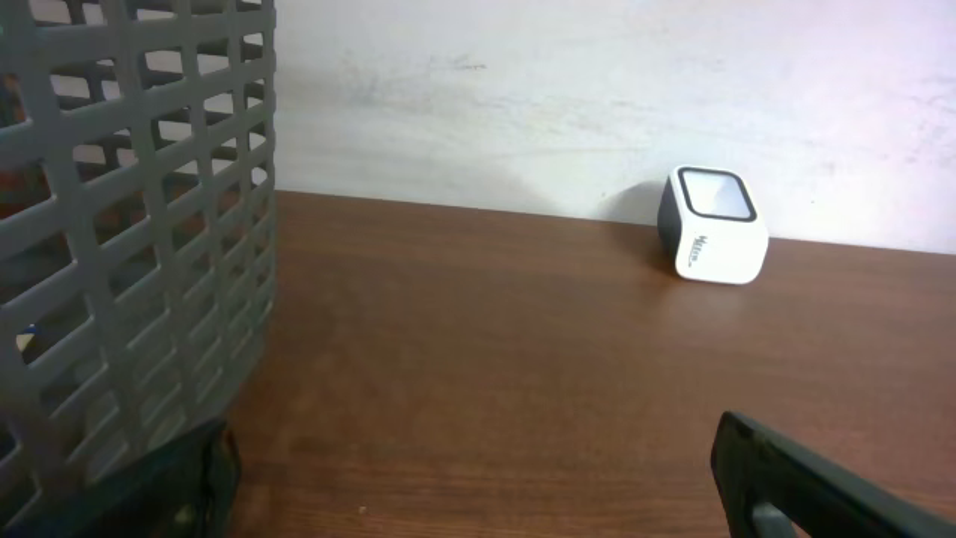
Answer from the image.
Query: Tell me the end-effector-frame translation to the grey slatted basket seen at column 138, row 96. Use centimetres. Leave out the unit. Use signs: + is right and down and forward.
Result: [-11.8, -5.3, 10.5]
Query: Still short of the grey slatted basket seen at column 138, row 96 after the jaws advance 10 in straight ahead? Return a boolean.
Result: false
